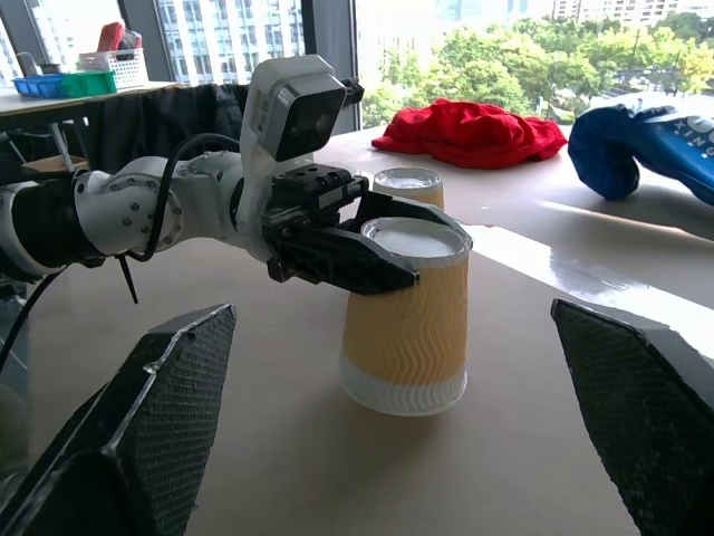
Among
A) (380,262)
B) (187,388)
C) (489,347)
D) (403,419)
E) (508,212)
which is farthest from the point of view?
(508,212)

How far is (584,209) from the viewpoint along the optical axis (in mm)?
470

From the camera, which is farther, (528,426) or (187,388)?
(528,426)

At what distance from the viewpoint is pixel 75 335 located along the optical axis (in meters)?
0.316

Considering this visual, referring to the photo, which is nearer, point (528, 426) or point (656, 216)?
point (528, 426)

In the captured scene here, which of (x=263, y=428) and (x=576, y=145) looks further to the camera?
(x=576, y=145)

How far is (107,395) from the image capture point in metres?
0.064

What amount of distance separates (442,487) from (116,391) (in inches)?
6.94

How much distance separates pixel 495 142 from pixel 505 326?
0.385 metres

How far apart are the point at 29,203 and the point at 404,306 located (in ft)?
0.809

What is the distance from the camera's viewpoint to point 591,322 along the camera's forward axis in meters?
0.086

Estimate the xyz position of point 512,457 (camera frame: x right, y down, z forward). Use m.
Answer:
(0.077, 0.090, 0.211)

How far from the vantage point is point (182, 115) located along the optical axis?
98.3 centimetres

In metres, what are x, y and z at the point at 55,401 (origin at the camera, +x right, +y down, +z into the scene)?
(-0.180, 0.080, 0.264)

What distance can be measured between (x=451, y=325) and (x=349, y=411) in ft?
0.250

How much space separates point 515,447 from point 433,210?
133 mm

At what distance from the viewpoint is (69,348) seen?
304 mm

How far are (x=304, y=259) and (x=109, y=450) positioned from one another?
6.75 inches

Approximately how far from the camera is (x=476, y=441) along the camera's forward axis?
0.221 metres

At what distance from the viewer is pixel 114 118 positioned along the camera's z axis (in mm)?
961

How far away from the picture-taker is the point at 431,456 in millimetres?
216

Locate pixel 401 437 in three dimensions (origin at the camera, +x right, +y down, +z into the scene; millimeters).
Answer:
(25, 87, 227)

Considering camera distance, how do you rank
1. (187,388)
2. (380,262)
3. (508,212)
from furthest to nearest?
(508,212)
(380,262)
(187,388)
